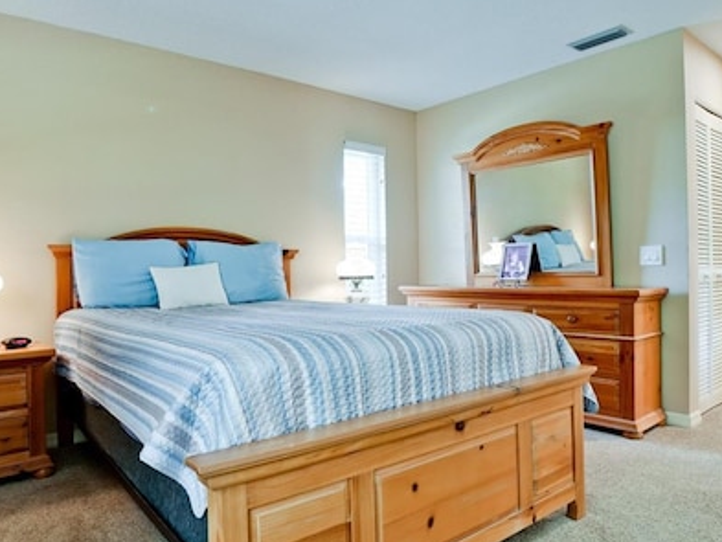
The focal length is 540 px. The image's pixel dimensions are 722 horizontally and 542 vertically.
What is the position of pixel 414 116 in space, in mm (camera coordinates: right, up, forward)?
(472, 1421, 5009)

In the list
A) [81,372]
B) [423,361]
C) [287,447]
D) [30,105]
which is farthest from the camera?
[30,105]

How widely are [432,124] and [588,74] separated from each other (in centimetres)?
141

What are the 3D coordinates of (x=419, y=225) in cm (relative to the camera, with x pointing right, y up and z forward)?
(52, 42, 500)

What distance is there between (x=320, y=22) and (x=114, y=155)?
1.47 meters

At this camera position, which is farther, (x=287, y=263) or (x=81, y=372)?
(x=287, y=263)

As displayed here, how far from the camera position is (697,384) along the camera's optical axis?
352 centimetres

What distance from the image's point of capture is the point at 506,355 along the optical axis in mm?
1992

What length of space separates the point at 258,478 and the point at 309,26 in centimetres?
272

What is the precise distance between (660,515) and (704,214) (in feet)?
7.12

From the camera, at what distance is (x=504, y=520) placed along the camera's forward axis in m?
1.86

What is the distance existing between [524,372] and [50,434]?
2.57 m

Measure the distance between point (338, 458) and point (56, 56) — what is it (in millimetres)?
2908

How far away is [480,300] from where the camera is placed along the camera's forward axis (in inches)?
151

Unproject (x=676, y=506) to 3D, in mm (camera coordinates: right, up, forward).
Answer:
(1273, -956, 2321)

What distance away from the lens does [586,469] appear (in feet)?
8.95

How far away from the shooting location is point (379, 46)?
3512 millimetres

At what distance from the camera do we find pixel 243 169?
381 centimetres

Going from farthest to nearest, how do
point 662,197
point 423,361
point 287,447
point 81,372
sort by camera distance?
point 662,197 → point 81,372 → point 423,361 → point 287,447

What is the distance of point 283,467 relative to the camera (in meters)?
1.29

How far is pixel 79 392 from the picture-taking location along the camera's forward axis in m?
2.65

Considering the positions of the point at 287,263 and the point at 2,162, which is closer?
the point at 2,162

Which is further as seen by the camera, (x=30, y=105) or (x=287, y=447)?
(x=30, y=105)
